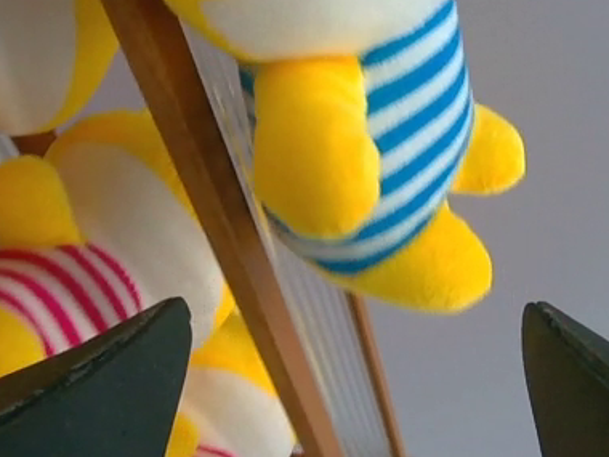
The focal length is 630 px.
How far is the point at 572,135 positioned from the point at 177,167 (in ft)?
0.903

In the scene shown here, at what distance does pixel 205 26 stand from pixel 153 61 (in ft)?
0.093

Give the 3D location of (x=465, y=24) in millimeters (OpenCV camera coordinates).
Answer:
(90, -113, 344)

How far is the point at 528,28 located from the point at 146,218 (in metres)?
0.226

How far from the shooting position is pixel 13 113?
0.228 m

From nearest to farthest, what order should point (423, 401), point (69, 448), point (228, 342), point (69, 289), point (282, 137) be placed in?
point (69, 448) < point (282, 137) < point (69, 289) < point (228, 342) < point (423, 401)

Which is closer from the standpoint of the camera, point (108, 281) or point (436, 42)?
point (436, 42)

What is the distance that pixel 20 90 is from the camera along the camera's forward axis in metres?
0.226

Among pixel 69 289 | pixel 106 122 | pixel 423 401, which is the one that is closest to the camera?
pixel 69 289

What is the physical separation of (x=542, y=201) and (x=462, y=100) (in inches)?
9.66

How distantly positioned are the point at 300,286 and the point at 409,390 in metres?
0.329

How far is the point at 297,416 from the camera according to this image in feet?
0.834

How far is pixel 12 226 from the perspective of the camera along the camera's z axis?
0.740 ft

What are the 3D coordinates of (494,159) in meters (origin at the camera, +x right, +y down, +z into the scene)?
(0.070, -0.025, 0.227)

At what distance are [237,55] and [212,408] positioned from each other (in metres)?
0.241

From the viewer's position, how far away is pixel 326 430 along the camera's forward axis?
0.277 m

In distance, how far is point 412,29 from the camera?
15.6cm

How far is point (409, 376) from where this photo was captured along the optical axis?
54.5 cm

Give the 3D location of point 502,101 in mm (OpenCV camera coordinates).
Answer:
(118, -76, 366)

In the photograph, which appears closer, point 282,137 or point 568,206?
point 282,137

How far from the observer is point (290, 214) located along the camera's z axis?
15.1 cm

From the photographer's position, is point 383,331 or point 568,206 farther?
point 383,331

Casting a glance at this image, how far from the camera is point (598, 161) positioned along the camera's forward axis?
1.229 feet
